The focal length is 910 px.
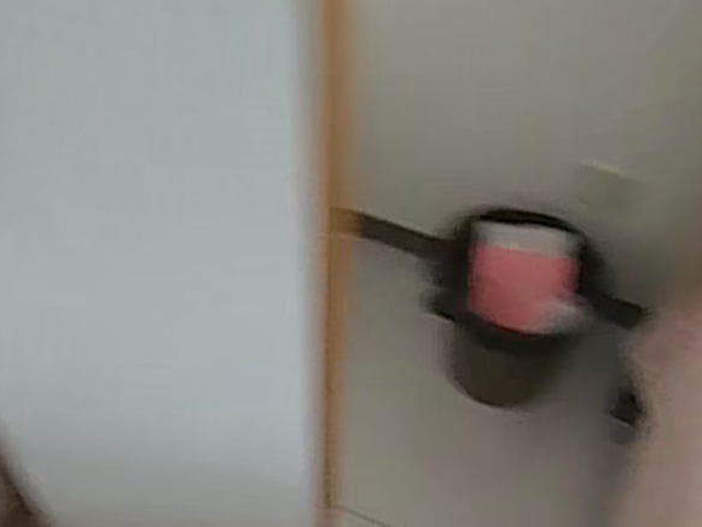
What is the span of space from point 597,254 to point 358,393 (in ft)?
1.405

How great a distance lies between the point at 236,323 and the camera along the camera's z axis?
1.286 m

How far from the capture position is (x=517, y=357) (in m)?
1.494

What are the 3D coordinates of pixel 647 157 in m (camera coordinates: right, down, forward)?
(0.400, -0.143, 1.235)

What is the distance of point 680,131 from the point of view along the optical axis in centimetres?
117.8

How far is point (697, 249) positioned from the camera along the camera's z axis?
123.1 cm

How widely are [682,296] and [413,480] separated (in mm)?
487

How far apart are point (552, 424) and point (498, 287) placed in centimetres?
23.7

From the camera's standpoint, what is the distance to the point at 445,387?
56.65 inches

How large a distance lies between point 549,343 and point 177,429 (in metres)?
0.601

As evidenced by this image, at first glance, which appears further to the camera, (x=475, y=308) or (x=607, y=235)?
(x=475, y=308)

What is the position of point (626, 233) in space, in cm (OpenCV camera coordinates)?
(39.9, -4.3, 132.5)

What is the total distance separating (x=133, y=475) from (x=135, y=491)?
22 millimetres

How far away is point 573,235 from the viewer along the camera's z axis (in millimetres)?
1416

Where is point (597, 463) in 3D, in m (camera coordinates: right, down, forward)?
(0.384, 0.312, 1.426)

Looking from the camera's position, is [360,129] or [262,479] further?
[360,129]

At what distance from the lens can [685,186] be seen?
120.2cm

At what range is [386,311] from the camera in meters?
1.435

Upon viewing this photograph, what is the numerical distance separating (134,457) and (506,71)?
2.522 ft

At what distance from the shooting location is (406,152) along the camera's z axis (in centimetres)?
146.3

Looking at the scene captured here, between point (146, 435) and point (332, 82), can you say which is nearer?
point (146, 435)
